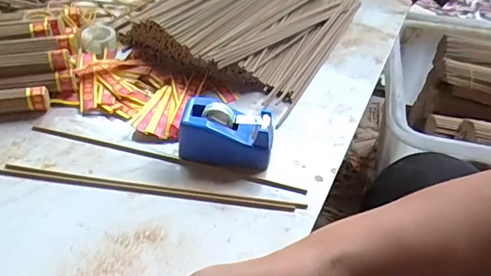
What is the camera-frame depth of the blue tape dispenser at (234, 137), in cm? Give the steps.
Edge pixels: (179, 127), (272, 143)
Real size across the view ≈ 10.4 cm
Size in pixels = √((272 - 179)² + (143 - 127)²) = 94 px
Focal length ≈ 440 px
Depth = focal length · real size / size in pixels = 440 · 10.4 / 94 = 48.7 cm
